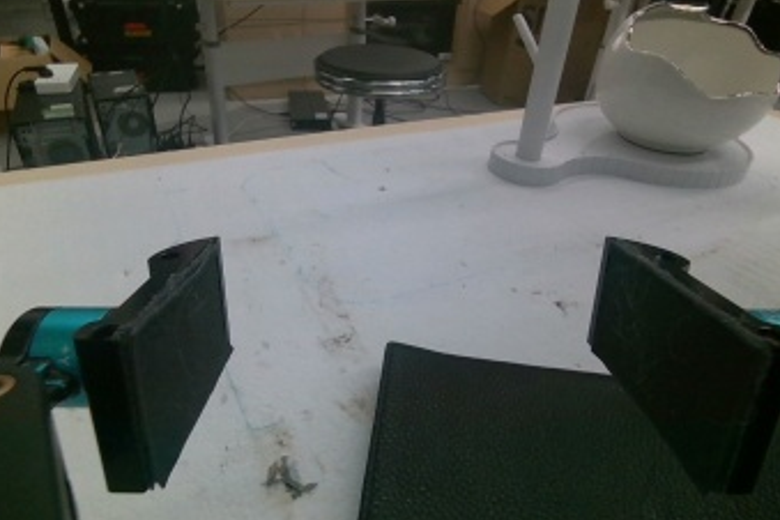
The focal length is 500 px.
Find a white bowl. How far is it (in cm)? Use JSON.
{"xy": [682, 100], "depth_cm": 37.4}
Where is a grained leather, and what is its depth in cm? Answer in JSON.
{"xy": [518, 452], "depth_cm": 17.3}
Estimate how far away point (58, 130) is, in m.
1.256
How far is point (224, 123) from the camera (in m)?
1.798
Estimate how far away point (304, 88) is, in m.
2.529
